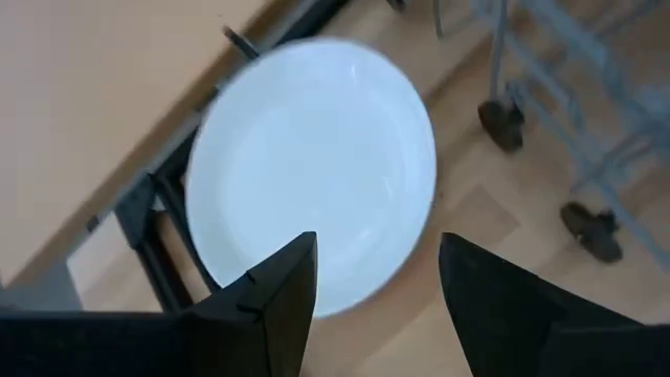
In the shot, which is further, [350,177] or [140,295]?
[140,295]

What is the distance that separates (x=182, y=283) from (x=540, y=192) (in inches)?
13.16

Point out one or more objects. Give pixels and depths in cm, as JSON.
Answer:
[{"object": "white plate", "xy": [315, 169], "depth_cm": 30.6}]

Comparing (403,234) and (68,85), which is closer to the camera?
(403,234)

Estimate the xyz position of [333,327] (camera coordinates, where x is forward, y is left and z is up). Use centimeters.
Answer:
(28.4, 0.4, -11.3)

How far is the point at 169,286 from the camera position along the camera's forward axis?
1.085 feet

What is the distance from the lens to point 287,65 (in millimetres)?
307

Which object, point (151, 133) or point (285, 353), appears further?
point (151, 133)

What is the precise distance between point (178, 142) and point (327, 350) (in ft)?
0.866

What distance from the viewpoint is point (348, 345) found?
0.906 ft

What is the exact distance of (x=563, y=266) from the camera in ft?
0.772

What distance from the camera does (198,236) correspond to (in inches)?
12.02

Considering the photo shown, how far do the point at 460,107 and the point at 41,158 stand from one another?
0.582m

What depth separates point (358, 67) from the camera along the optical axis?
289mm

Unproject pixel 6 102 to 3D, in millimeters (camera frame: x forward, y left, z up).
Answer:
(567, 559, 152)

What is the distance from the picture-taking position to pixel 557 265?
0.237 metres

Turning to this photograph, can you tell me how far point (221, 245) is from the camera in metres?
0.308

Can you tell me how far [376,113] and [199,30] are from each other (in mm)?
291
